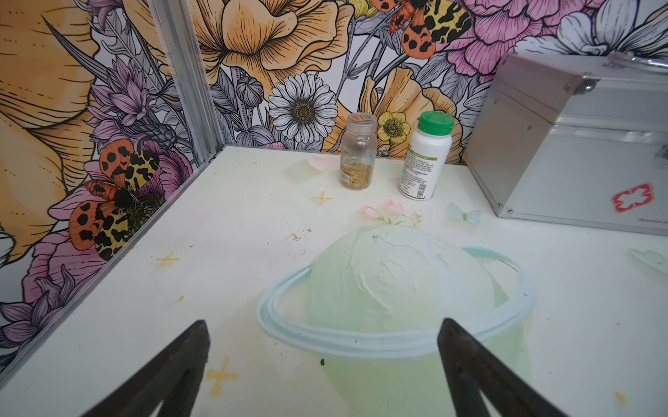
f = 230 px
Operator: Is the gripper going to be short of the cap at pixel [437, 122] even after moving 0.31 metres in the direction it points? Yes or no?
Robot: No
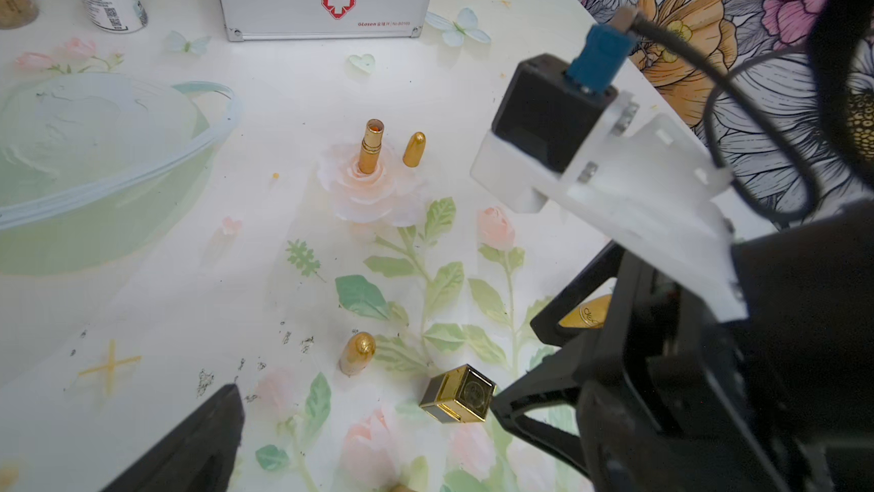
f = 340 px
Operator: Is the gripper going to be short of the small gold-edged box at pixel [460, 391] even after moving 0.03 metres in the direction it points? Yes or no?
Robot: Yes
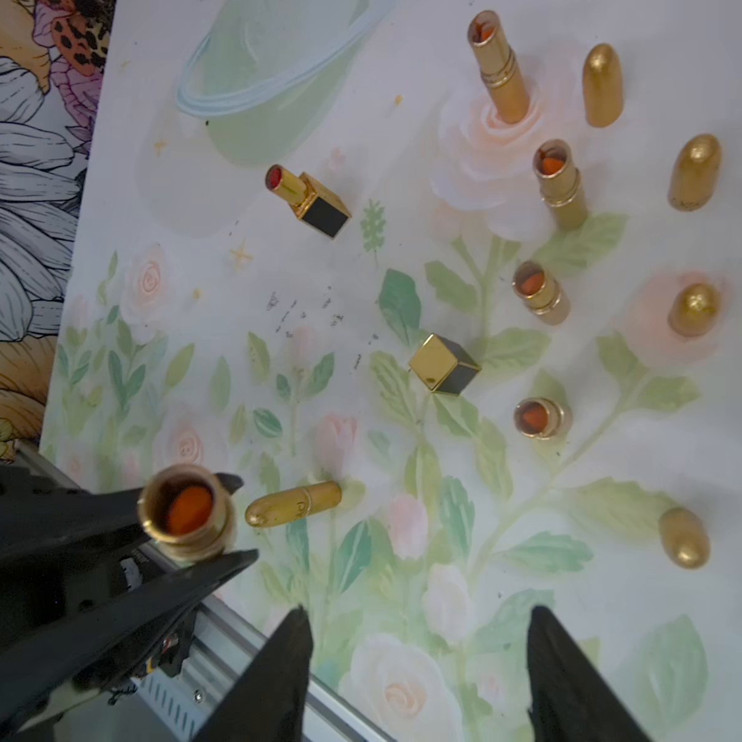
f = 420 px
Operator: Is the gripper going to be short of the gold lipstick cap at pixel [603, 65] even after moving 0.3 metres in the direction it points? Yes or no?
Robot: No
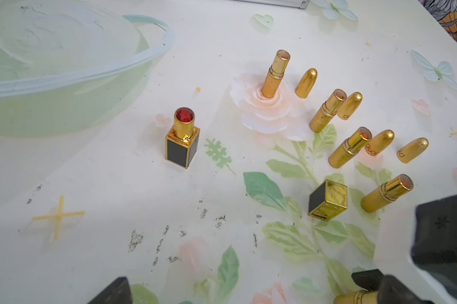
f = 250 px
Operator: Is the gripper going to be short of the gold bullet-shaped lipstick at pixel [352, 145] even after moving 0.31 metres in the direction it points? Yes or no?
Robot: No
